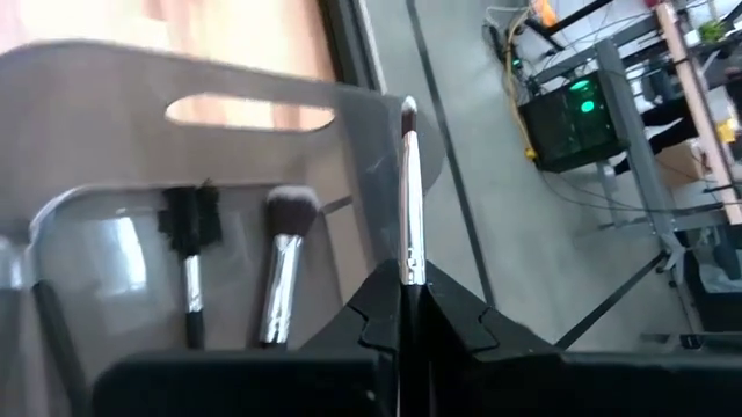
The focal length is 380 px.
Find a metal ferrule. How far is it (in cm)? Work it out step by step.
Pixel: (191, 265)
Edge pixels: (191, 256), (194, 311)
Apparent size = √((194 − 191)² + (311 − 256)²) = 55 px
True size ≈ 2.2 cm
Depth = focal length × true size / apparent size = 380 × 2.2 / 55 = 15.2 cm
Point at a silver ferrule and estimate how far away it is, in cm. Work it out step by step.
Pixel: (286, 243)
Edge pixels: (273, 342), (288, 235)
Apparent size = √((288 − 273)² + (342 − 235)²) = 108 px
True size ≈ 4.6 cm
Depth = focal length × true size / apparent size = 380 × 4.6 / 108 = 16.2 cm
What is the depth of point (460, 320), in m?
0.068
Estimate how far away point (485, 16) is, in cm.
251.7
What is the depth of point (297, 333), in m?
0.178
